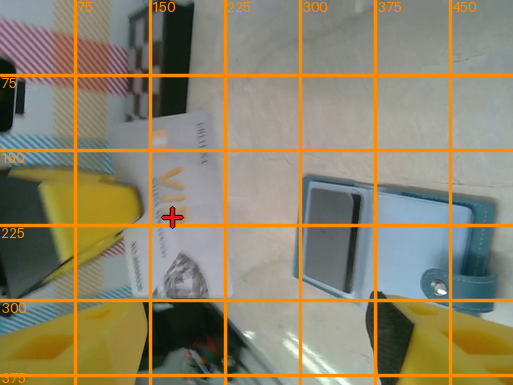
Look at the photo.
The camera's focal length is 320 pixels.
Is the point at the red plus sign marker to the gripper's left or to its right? left
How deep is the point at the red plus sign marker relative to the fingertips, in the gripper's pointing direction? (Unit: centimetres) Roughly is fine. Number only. 6
